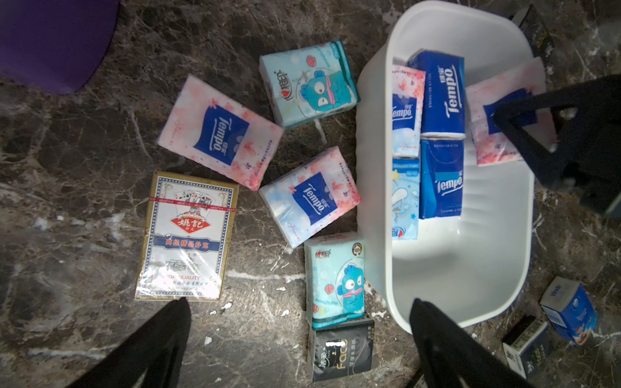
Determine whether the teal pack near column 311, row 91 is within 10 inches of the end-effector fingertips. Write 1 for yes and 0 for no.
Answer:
1
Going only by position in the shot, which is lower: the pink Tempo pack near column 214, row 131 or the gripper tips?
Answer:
the gripper tips
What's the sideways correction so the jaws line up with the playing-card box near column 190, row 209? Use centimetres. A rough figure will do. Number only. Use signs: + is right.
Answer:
-8
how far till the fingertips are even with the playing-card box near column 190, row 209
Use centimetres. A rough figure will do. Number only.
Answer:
8
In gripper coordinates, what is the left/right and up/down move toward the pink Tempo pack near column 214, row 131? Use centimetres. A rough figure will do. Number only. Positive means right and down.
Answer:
-6, -5
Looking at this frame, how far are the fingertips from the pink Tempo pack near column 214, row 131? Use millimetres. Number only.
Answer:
123
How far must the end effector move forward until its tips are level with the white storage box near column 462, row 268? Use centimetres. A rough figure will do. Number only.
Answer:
11
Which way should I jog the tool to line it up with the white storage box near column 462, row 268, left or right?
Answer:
right
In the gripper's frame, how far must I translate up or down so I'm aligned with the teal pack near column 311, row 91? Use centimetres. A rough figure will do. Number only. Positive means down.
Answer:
-7
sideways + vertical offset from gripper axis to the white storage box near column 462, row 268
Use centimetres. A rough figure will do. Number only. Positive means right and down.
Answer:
17, 9
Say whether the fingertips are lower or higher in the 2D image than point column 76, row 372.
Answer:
higher
